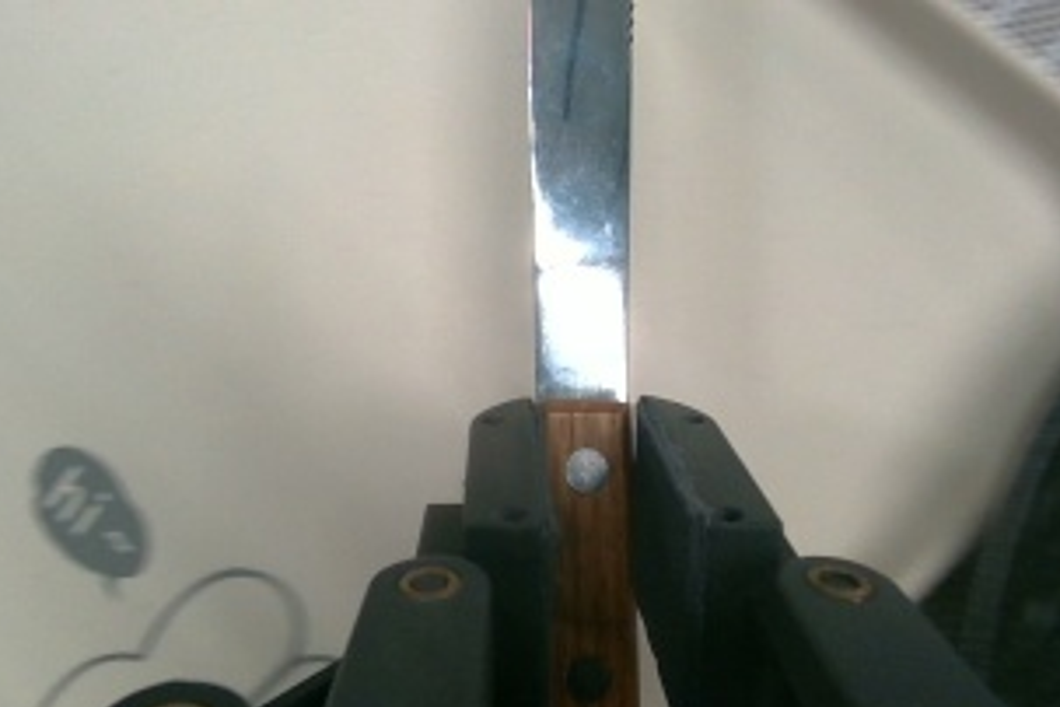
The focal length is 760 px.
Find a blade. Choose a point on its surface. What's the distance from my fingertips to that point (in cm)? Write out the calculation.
Where the fingertips would meet: pixel (576, 463), depth ≈ 11.2 cm
Blade: pixel (564, 148), depth ≈ 9.4 cm
Ahead = object depth - fingertip depth = 9.4 - 11.2 = -1.8 cm
Right of the fingertips ≈ -0.3 cm
Down from the fingertips ≈ -4.0 cm
Distance = √(ahead² + right² + down²) = √((-1.8)² + (-0.3)² + (-4.0)²) = 4.4 cm
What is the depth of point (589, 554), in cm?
9.4
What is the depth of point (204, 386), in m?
0.154
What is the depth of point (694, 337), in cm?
14.3
